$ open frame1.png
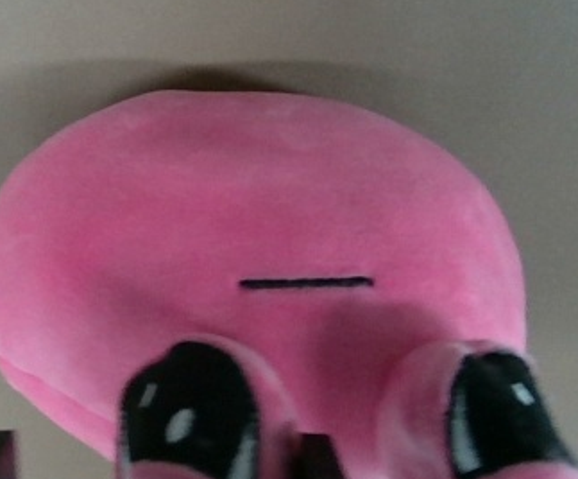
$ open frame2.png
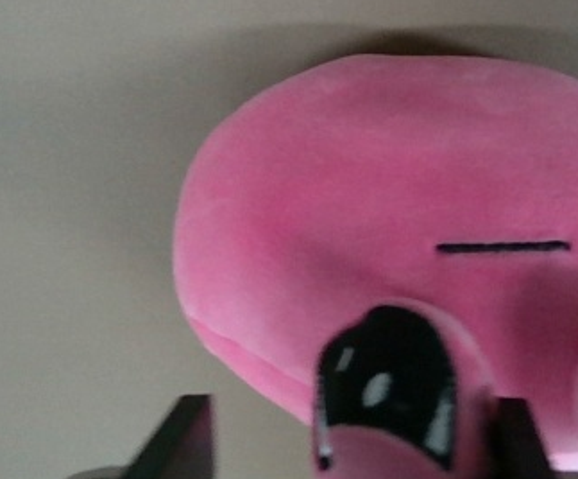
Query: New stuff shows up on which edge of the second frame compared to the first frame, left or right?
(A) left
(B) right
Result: (A)
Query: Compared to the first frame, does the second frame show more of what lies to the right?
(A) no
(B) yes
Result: (A)
